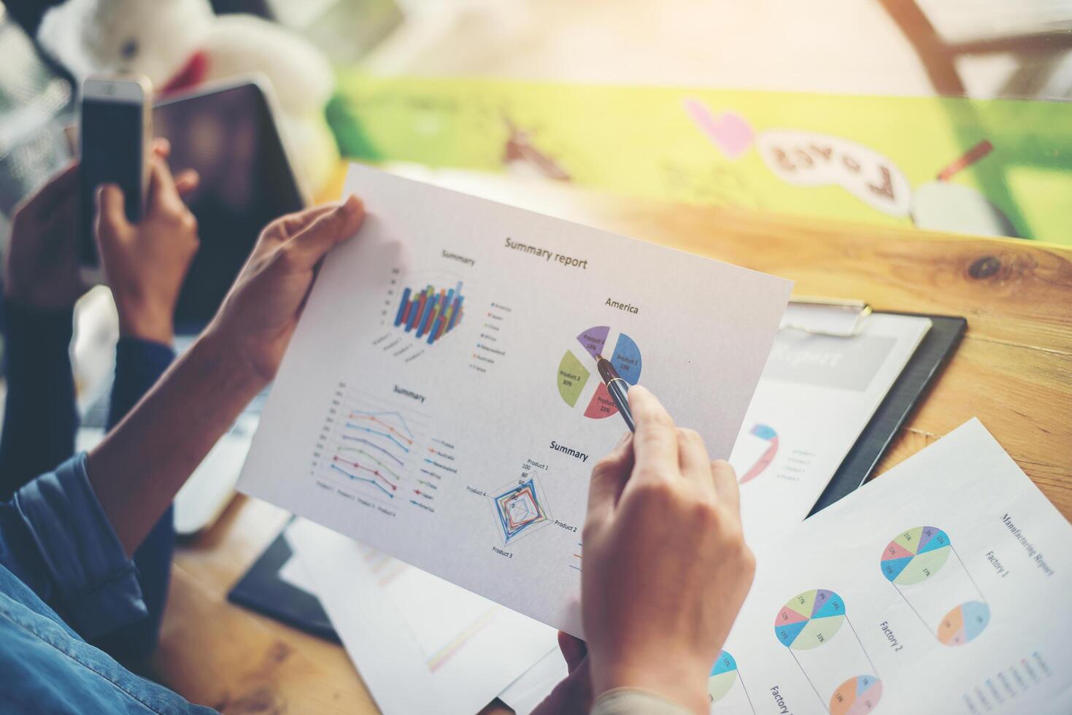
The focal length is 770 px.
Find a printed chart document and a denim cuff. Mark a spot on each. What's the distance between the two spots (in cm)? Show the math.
Printed chart document: pixel (492, 381), depth ≈ 45.0 cm
Denim cuff: pixel (80, 551), depth ≈ 46.1 cm
Offset across the image ≈ 26.9 cm
Depth offset = 46.1 - 45.0 = 1.1 cm
Straight-line distance = sqrt(offset across the image^2 + depth offset^2) = sqrt(26.9^2 + 1.1^2) = 26.9 cm
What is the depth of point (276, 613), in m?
0.508
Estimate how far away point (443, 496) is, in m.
0.448
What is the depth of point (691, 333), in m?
0.416
